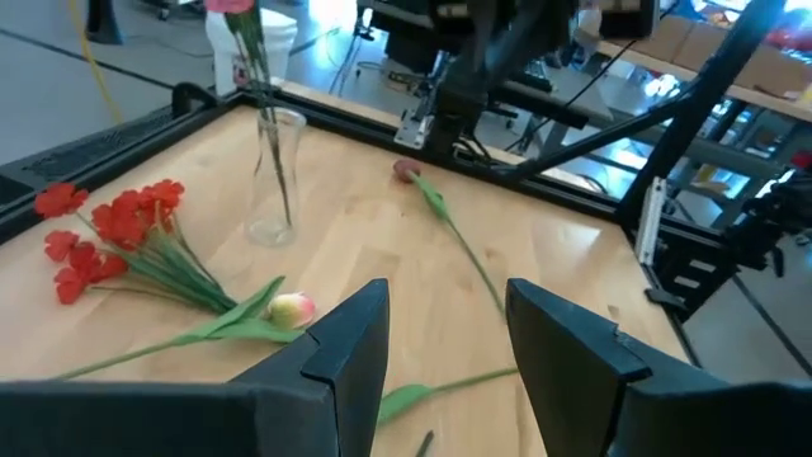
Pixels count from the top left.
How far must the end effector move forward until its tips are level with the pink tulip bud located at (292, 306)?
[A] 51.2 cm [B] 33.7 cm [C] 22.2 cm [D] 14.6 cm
[C]
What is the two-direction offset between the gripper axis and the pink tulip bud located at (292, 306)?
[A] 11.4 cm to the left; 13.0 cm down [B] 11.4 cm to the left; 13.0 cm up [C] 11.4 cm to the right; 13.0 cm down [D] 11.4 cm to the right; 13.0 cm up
[A]
